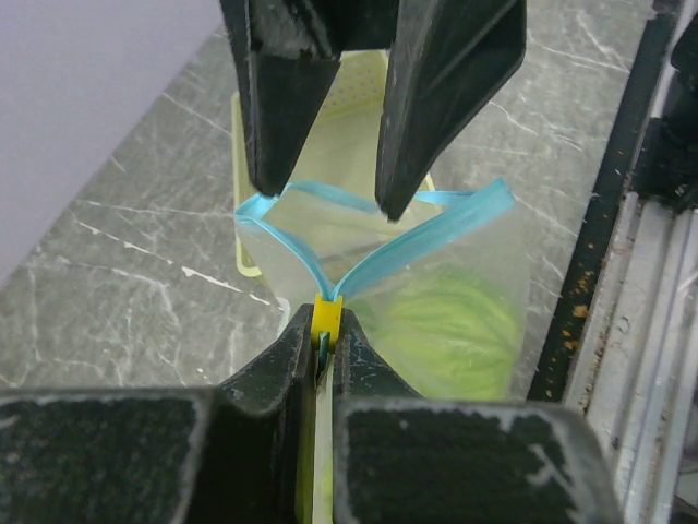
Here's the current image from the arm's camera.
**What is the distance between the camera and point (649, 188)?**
Depth: 449 millimeters.

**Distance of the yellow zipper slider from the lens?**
118 millimeters, roughly.

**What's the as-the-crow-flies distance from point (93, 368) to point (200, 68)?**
Approximately 543 millimeters.

